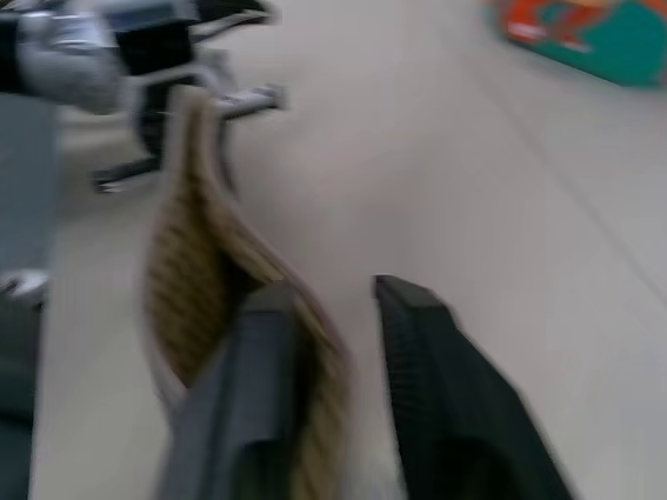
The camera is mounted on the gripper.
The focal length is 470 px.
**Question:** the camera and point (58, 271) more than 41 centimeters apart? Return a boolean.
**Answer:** false

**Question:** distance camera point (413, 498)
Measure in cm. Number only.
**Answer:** 6.9

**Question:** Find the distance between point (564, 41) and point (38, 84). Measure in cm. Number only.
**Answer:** 48.0

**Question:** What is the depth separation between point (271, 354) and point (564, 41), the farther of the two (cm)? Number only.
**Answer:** 41.7

